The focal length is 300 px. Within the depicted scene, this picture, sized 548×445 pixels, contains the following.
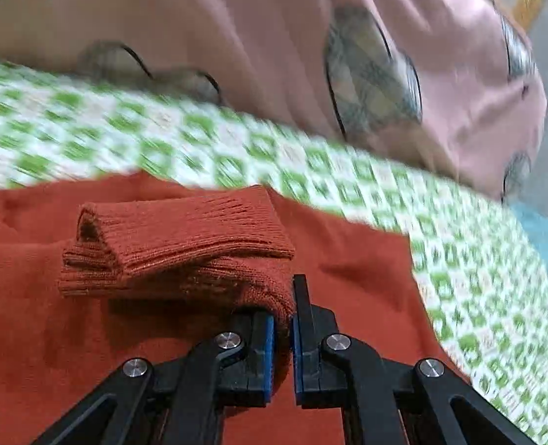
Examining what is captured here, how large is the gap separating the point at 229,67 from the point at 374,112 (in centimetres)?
22.5

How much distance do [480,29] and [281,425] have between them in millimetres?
637

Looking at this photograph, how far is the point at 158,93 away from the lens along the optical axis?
0.323m

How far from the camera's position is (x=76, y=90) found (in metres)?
0.269

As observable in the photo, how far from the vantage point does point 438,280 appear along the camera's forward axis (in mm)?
346

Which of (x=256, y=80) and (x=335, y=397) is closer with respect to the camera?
(x=335, y=397)

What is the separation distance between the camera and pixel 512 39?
0.411 meters

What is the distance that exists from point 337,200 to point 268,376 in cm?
31.5

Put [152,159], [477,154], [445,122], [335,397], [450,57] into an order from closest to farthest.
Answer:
[335,397] → [152,159] → [450,57] → [445,122] → [477,154]

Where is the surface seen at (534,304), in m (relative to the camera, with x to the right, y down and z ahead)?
(0.478, 0.161, 0.395)

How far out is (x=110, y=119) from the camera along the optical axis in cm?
27.5

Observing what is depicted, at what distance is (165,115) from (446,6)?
442mm

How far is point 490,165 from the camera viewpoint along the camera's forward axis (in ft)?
1.842

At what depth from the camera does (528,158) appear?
582mm

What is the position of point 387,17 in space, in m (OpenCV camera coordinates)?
(0.151, -0.270, 0.317)

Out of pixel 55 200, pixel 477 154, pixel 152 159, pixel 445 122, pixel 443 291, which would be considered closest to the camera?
pixel 55 200

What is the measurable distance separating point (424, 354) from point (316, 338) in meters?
0.249

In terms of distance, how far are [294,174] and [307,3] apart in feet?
0.684

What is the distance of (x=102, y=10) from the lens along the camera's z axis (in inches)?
9.22

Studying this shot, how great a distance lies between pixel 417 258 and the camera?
352 millimetres

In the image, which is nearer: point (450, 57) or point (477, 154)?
point (450, 57)

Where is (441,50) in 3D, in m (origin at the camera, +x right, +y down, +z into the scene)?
(0.270, -0.274, 0.378)
